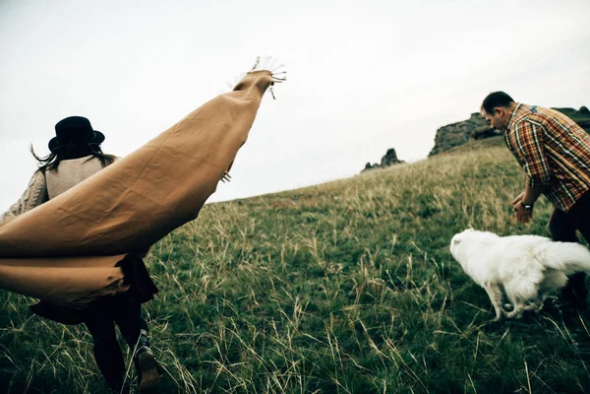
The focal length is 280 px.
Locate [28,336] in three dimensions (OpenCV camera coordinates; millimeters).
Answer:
(-3213, 1674, 3332)

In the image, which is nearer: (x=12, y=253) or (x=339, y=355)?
(x=12, y=253)

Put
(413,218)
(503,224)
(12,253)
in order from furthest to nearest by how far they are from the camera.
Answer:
(413,218), (503,224), (12,253)

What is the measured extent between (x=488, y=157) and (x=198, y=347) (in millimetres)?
12842

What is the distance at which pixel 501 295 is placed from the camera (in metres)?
2.96

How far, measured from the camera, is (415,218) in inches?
234

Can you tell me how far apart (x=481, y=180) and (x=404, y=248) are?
4.80 metres

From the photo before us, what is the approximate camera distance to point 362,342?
277 cm

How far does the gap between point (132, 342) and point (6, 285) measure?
40.5 inches

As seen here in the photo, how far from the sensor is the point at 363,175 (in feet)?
55.9

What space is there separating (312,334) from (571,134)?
10.0ft

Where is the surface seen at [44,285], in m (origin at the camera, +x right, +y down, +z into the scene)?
(-1.42, 0.50, 1.57)

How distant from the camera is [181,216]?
5.89 feet

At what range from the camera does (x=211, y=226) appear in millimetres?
6910

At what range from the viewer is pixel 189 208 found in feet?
5.90

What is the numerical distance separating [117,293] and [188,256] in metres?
3.89

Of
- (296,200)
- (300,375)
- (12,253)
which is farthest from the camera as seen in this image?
(296,200)

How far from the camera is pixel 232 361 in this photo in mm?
2719

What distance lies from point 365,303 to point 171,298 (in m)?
2.68

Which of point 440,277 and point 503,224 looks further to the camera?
point 503,224

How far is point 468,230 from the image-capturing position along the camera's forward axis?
3697 millimetres

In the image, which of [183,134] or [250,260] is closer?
[183,134]

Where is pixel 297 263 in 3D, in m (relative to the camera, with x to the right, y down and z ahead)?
(0.04, 1.11, 4.64)
